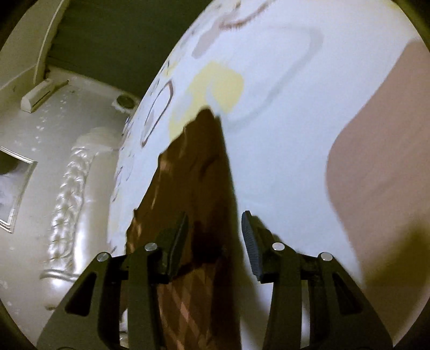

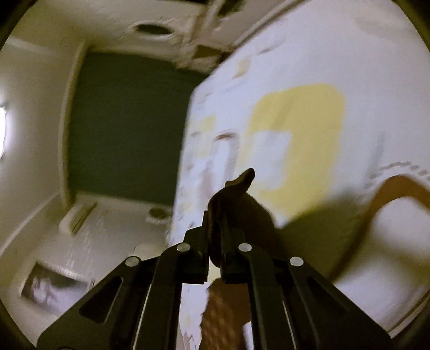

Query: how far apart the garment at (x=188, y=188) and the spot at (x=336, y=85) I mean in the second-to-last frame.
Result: 18.1 cm.
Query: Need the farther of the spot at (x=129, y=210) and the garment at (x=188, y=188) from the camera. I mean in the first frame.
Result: The spot at (x=129, y=210).
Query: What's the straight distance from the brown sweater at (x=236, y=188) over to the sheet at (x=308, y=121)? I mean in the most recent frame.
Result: 16.5 cm.
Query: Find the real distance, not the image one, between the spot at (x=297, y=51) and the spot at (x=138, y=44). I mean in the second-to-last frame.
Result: 278.1 cm.
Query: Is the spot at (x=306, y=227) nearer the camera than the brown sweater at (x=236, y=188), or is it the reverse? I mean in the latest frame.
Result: The brown sweater at (x=236, y=188).
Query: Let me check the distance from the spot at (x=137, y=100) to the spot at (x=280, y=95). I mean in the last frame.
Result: 283.2 cm.
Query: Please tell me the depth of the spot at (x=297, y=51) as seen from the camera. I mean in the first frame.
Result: 11.9 cm.
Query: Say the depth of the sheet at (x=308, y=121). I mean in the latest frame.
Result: 20.2 cm.
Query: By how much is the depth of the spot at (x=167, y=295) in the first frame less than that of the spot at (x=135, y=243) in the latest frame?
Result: 203.4 cm.
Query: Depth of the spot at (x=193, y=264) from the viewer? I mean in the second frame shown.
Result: 7.0 cm.
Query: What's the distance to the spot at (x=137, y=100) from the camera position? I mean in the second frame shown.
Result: 241.4 cm.
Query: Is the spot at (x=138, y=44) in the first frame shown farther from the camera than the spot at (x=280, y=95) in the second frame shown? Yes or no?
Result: Yes.
